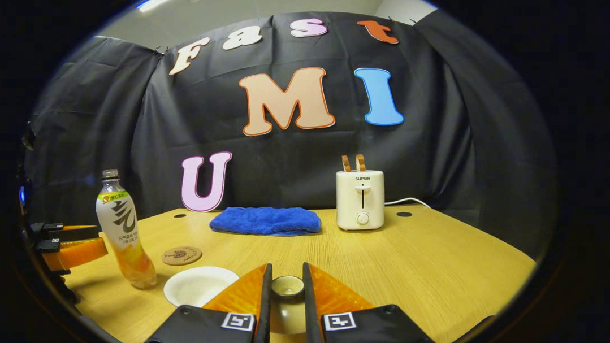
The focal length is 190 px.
Input: Quick one: the point at (366, 289) nearer the lens than the point at (138, 151)? Answer yes or no.
Output: Yes.
Input: What's the depth of the point at (317, 185) in this frame?
Output: 74.5 centimetres.
Input: How far back from the lens is the point at (350, 138)?
Output: Depth: 70.8 centimetres.
Input: how far apart the point at (311, 105) and the point at (366, 289)
Output: Straight line: 73.1 centimetres.
